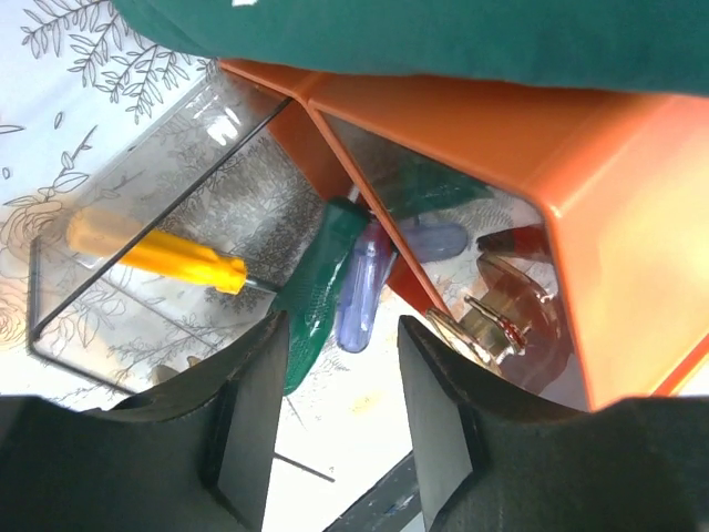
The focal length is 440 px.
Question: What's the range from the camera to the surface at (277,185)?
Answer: The depth is 7.9 in.

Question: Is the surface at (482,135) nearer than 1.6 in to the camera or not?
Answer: No

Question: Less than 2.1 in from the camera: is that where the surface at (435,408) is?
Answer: No

